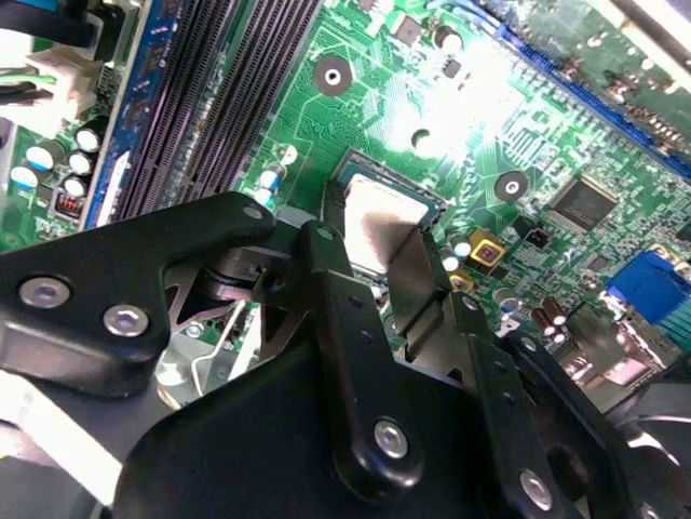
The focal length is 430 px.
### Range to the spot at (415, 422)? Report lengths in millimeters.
I'd say 69 millimeters.

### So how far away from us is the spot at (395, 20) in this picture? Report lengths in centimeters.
Looks like 12.5 centimeters.

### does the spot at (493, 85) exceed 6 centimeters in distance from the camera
Yes.

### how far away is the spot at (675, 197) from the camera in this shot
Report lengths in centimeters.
Estimated at 16.0 centimeters.

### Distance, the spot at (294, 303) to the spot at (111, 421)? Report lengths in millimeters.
Estimated: 47 millimeters.

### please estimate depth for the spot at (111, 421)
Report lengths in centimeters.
About 6.1 centimeters.

